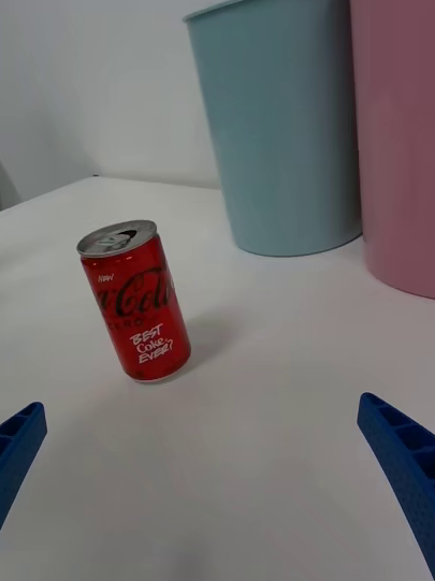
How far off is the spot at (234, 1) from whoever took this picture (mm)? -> The spot at (234, 1) sits about 312 millimetres away.
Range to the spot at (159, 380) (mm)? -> The camera is 297 millimetres from the spot at (159, 380).
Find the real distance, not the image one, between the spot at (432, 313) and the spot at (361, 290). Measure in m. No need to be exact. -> That's roughly 0.06 metres.
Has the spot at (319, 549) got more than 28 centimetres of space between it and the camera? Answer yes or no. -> No.
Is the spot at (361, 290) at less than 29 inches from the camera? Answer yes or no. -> Yes.
